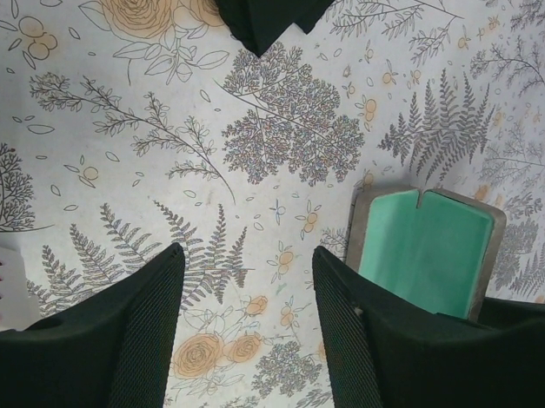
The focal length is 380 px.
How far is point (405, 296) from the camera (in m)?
0.342
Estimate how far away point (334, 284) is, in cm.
10.9
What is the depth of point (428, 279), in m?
0.320
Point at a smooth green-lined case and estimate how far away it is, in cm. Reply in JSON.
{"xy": [425, 238], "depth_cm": 32.0}
